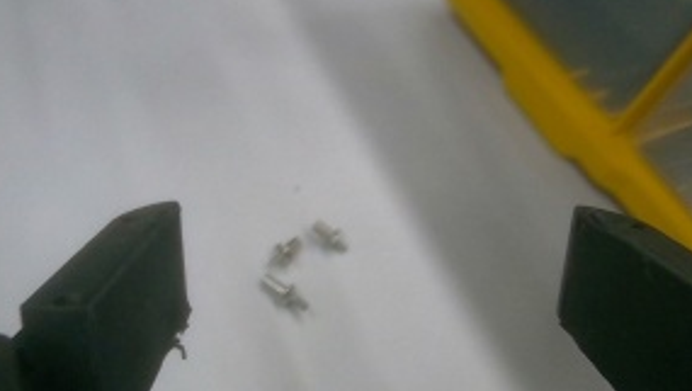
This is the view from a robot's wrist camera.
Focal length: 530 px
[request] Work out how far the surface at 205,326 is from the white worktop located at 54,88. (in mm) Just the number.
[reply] 137
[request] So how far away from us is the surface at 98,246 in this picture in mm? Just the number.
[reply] 77
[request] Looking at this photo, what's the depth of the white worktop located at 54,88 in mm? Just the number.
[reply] 238
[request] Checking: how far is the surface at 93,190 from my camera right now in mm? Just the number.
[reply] 212
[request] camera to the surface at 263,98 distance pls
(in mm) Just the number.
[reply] 257
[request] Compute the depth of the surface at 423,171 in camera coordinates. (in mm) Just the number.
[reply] 248
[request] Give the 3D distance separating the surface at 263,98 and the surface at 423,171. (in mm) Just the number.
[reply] 85
